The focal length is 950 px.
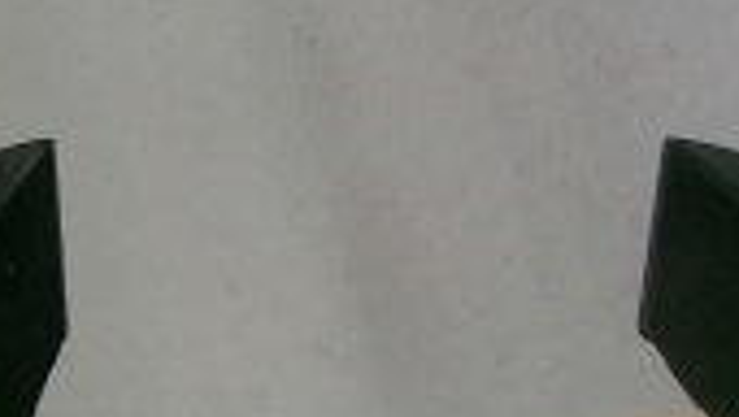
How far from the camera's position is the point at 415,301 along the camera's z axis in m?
0.228

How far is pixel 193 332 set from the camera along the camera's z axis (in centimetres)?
22.4

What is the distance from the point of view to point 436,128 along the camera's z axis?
219 mm

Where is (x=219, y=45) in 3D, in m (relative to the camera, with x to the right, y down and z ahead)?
(-0.034, -0.037, 0.210)

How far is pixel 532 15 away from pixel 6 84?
120mm

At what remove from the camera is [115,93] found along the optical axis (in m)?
0.210

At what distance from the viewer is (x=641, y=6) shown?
8.58 inches

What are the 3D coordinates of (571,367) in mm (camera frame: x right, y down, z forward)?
(48, 38, 236)

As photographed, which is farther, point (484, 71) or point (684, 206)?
point (484, 71)

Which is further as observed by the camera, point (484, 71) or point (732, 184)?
point (484, 71)

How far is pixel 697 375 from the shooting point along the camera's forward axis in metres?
0.102

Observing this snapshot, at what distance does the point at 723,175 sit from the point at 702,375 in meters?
0.021

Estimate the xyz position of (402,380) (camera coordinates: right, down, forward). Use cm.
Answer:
(0.7, 4.1, 23.3)

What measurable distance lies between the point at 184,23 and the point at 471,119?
2.71 inches

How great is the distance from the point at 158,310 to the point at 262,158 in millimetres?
44

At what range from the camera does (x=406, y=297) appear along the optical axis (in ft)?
0.748

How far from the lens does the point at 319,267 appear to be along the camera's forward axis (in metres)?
0.224

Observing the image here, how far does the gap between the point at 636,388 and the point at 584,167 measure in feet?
0.187

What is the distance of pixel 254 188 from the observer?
218mm

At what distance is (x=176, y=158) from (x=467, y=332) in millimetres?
81
